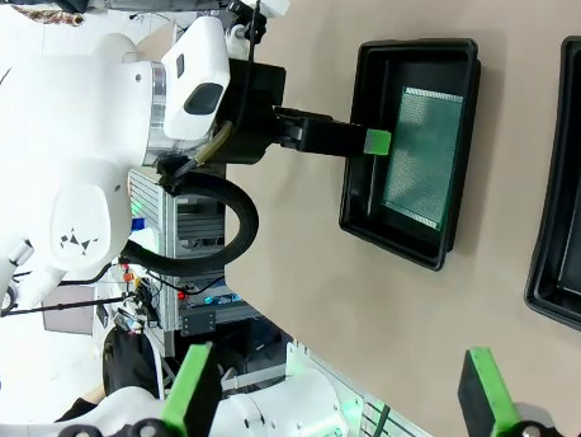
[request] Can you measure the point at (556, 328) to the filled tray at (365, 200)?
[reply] About 230 mm apart.
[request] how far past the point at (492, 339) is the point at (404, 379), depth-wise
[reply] Around 94 mm deeper.
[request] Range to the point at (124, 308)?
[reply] 2099 mm from the camera.
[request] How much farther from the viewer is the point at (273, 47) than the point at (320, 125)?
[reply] 252 mm more distance.
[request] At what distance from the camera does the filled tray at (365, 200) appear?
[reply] Around 459 mm.
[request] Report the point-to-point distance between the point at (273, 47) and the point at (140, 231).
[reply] They're about 1346 mm apart.
